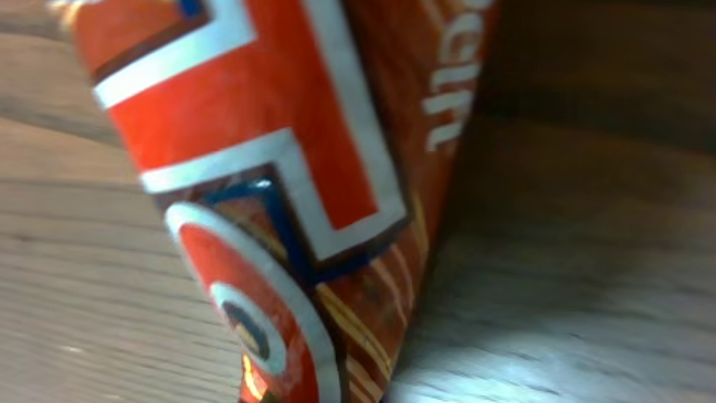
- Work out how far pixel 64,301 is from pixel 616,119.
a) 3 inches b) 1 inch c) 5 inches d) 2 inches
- c) 5 inches
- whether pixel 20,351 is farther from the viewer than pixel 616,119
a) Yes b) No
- a) Yes
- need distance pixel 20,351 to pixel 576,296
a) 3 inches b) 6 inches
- b) 6 inches
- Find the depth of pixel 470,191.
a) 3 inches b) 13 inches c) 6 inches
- a) 3 inches
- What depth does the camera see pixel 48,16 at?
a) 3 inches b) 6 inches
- a) 3 inches
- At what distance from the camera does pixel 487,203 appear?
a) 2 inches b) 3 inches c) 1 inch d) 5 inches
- b) 3 inches
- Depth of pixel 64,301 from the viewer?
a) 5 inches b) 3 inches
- a) 5 inches
